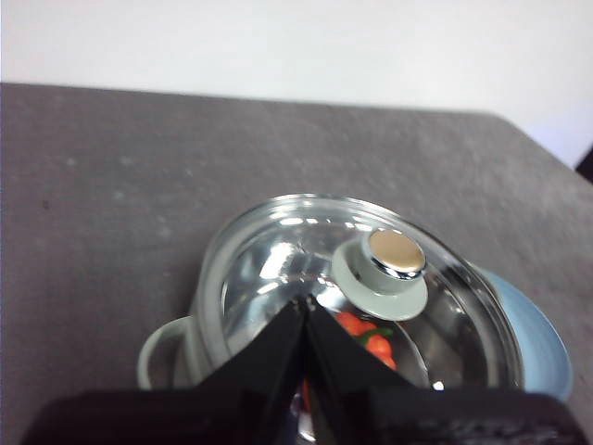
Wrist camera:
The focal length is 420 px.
Compared with the jaws, the lid seen at (392, 283) is off to the right.
The range from the camera to the lid seen at (392, 283) is 26 cm.
